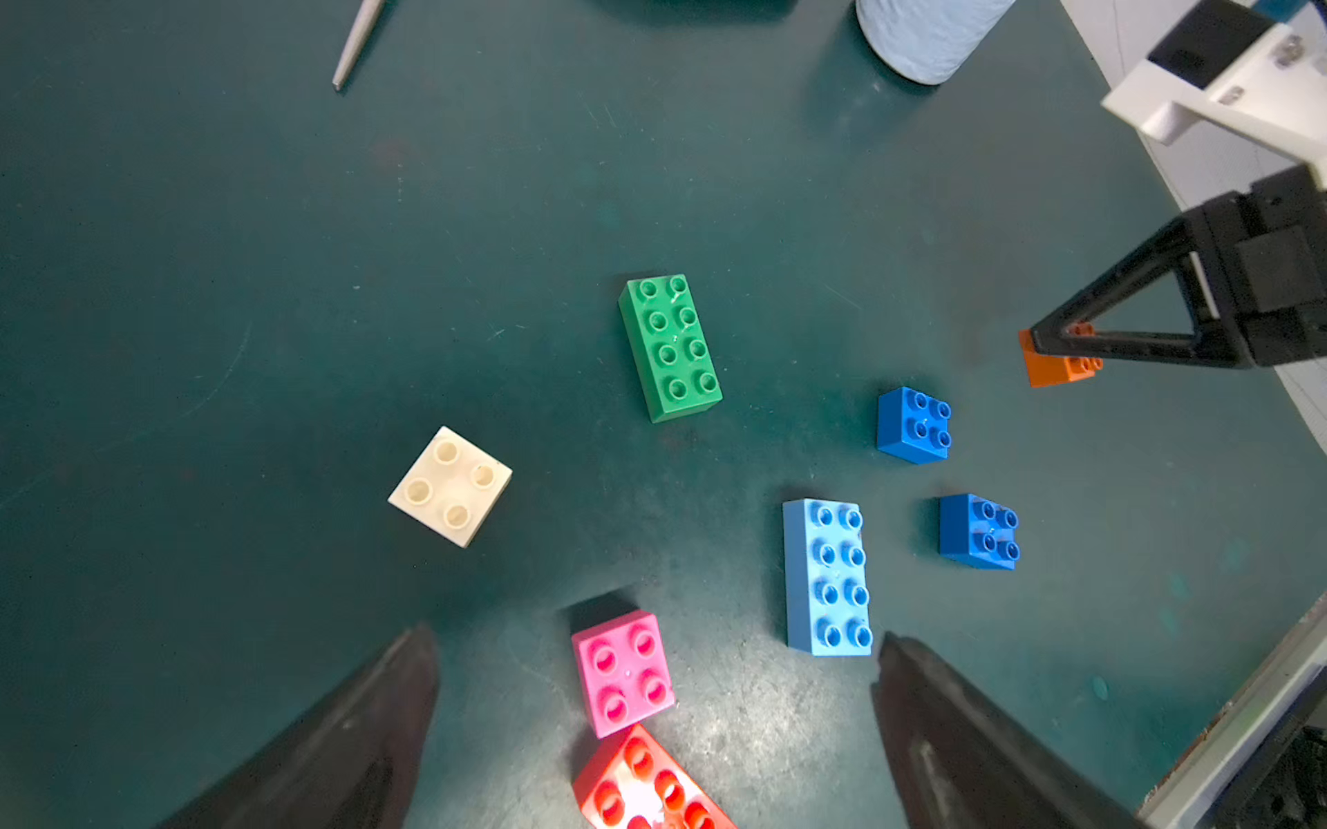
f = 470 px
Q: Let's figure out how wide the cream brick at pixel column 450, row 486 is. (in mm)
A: Around 31 millimetres.
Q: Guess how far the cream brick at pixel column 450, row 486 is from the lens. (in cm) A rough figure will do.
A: Around 17 centimetres.
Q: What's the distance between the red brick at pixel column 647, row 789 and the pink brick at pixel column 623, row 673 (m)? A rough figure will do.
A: Around 0.04 metres.
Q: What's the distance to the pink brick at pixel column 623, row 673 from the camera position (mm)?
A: Around 173 millimetres.
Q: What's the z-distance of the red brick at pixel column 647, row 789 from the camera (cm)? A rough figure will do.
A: Around 17 centimetres.
